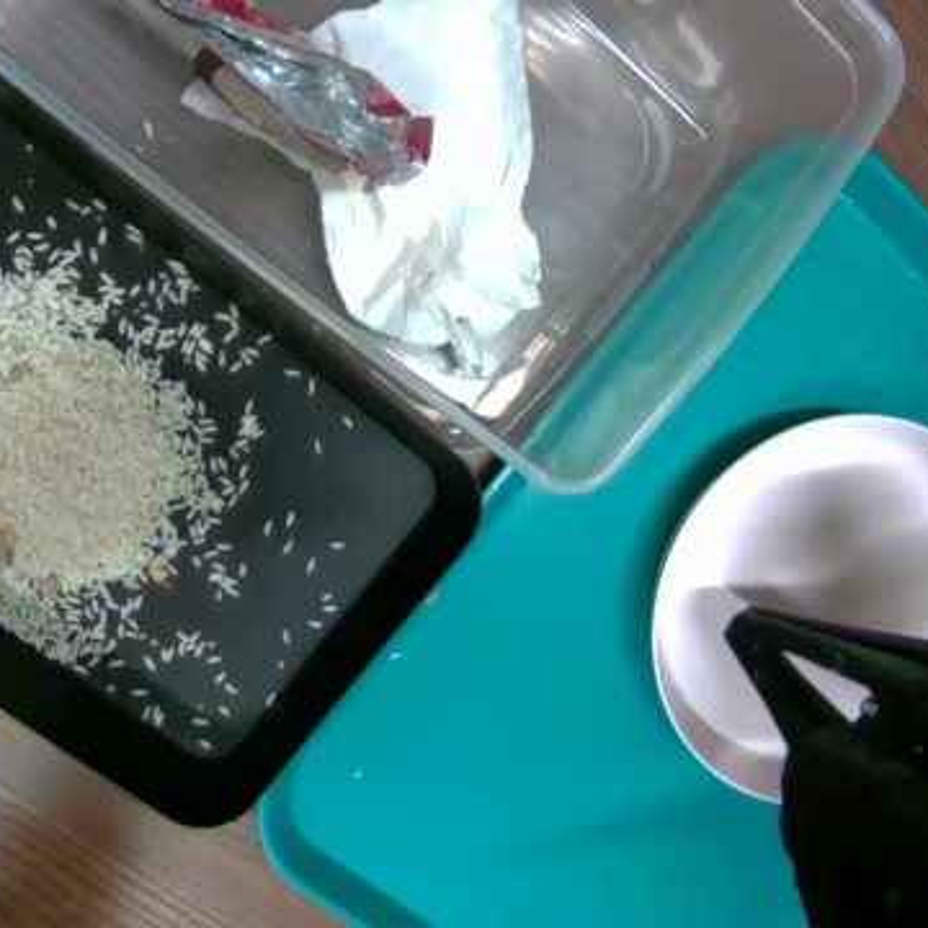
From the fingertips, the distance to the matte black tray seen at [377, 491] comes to 271 millimeters.
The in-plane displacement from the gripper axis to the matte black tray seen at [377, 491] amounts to 5 millimeters to the left and 98 millimeters down.
